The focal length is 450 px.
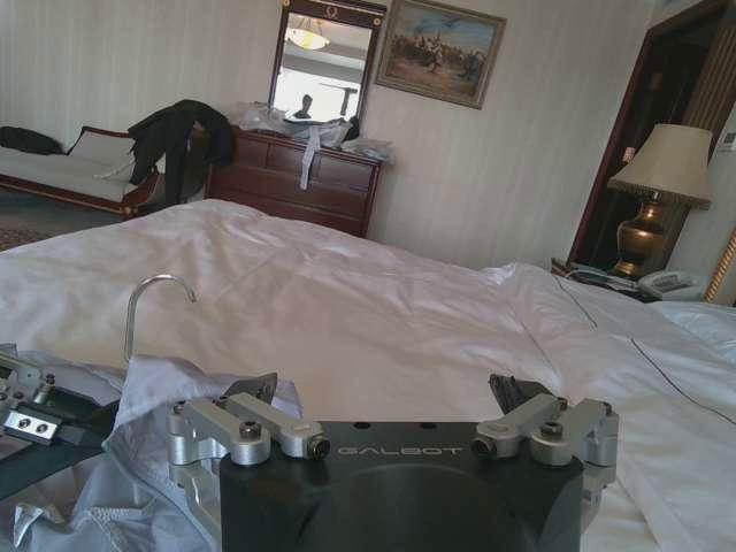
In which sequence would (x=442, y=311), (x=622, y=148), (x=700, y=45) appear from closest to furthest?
(x=442, y=311) → (x=700, y=45) → (x=622, y=148)

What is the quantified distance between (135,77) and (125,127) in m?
0.382

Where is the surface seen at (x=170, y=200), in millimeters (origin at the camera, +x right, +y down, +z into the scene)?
(-1217, -493, 2846)

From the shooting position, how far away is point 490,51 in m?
3.206

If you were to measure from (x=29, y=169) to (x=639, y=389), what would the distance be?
3.515 m

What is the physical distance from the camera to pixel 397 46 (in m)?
3.244

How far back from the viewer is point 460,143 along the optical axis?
3396mm

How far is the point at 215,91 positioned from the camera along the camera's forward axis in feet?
11.232

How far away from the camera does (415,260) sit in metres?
1.547

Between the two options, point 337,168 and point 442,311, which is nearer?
point 442,311

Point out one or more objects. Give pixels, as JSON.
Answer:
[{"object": "hook", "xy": [130, 312]}]

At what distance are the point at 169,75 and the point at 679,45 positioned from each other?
3597mm

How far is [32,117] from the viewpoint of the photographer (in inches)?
140.89

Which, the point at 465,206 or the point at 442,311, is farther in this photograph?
the point at 465,206

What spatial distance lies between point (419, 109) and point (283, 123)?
102.8cm

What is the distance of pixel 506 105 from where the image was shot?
329.9 cm

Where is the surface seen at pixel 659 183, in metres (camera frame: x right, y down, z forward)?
(1.324, -0.424, 1.991)

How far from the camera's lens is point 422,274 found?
4.549ft
